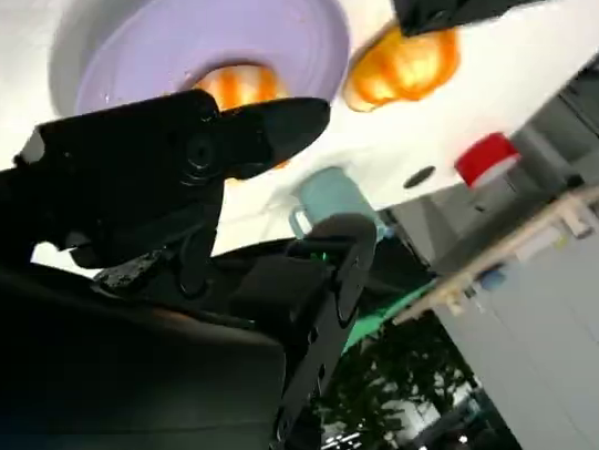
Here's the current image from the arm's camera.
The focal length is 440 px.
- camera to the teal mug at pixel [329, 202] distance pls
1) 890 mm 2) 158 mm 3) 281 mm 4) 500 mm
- 4) 500 mm
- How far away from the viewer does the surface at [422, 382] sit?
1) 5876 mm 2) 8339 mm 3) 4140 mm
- 3) 4140 mm
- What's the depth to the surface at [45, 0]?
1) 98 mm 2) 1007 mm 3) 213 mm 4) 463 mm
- 3) 213 mm
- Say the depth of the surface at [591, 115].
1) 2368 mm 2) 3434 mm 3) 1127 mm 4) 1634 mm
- 1) 2368 mm
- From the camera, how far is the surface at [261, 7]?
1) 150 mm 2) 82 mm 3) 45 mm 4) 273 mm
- 4) 273 mm
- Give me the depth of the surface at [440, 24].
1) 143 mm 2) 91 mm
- 1) 143 mm
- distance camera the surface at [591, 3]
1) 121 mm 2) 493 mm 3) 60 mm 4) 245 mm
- 2) 493 mm
